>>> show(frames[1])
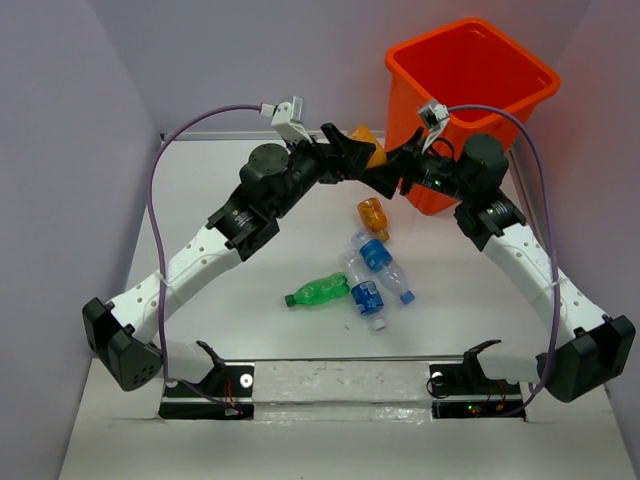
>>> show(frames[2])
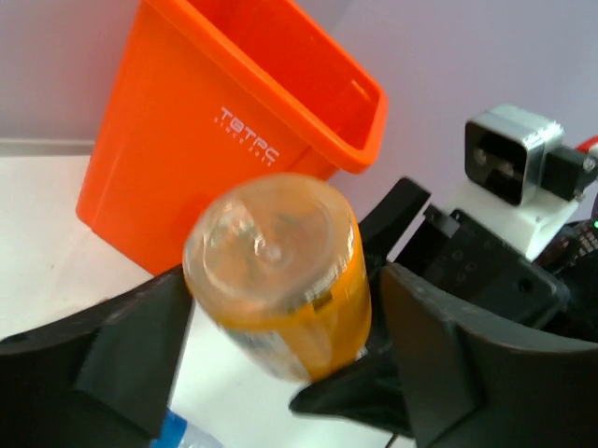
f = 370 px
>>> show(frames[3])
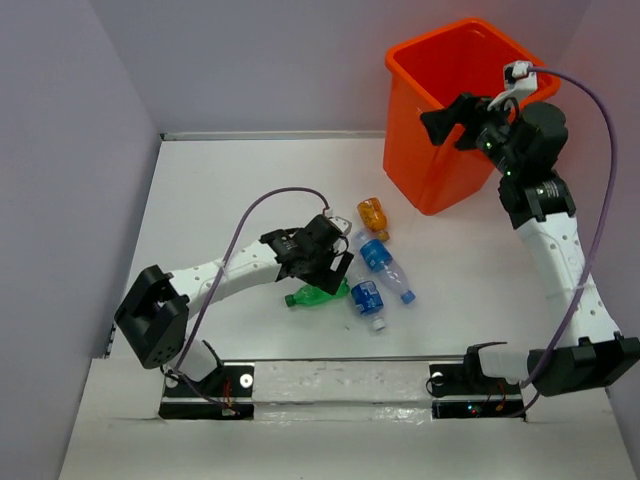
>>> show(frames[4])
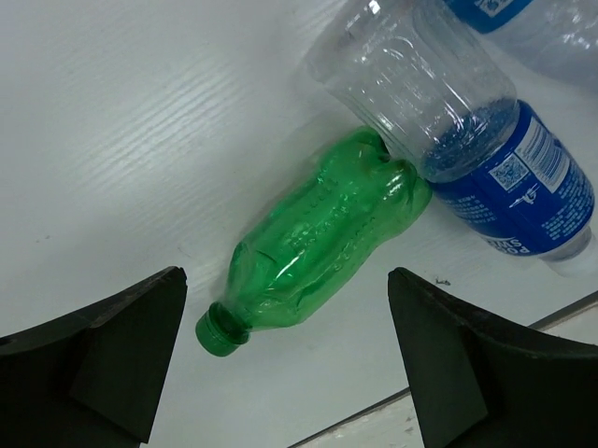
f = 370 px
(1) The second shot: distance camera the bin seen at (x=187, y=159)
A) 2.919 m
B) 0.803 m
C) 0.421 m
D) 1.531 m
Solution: C)
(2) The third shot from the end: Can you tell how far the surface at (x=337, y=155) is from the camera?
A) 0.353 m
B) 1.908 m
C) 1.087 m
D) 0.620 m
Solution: A)
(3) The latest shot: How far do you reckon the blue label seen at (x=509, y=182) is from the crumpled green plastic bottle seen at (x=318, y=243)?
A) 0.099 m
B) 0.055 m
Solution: A)
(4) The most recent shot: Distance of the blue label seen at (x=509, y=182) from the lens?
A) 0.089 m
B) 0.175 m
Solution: B)
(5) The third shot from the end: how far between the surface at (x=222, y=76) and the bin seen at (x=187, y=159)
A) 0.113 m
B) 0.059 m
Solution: A)
